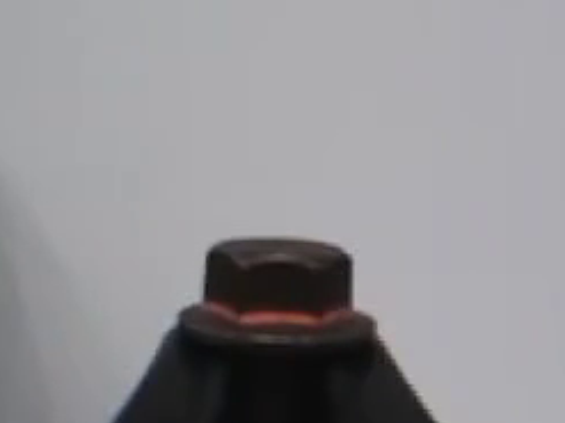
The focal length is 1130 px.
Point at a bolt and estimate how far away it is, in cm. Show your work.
Position in the image: (277, 282)
Edge pixels: (204, 276), (351, 276)
Size in the image = 351 − 204 = 147 px
Actual size ≈ 1.5 cm
Depth = focal length × actual size ÷ size in the image = 1130 × 1.5 ÷ 147 = 11.5 cm
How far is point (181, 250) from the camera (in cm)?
80.9
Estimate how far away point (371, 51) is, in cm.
71.3
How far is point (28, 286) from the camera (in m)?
0.894
